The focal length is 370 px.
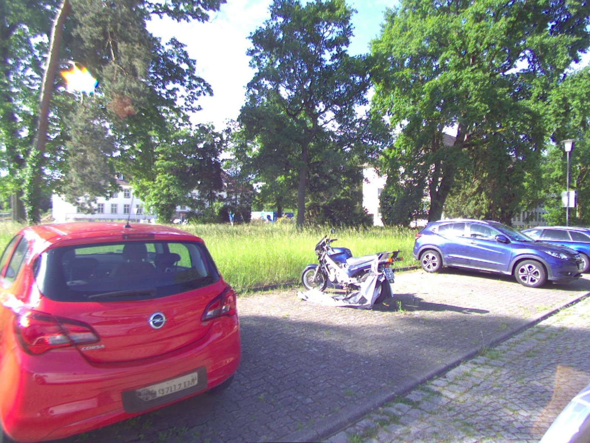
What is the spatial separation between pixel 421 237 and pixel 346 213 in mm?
23801

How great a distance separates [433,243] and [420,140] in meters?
21.9

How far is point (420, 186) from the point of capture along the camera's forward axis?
29051mm

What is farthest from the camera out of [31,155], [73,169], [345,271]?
[31,155]

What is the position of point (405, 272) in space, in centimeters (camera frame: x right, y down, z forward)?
(324, 142, 1077)

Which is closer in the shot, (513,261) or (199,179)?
(513,261)

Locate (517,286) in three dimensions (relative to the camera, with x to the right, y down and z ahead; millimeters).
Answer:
(5311, 1489, 8804)

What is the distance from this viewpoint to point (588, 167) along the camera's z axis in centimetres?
5461

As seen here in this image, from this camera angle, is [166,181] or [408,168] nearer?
[408,168]

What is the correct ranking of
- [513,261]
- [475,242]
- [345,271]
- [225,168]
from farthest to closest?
[225,168] > [475,242] > [513,261] > [345,271]

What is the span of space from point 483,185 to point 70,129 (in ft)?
146

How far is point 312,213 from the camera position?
38946 mm

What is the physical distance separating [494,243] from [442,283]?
199cm

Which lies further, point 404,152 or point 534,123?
point 404,152

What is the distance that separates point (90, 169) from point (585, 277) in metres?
21.0

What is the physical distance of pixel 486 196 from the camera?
149 ft

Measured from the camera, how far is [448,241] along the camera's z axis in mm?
10628

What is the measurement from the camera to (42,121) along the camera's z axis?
19.9 metres

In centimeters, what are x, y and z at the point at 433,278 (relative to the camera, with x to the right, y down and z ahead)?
(367, 145, 974)

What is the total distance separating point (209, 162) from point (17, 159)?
27.3m

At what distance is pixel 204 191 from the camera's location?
49012mm

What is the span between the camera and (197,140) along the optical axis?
50.3 meters

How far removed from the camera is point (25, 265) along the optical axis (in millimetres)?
3147
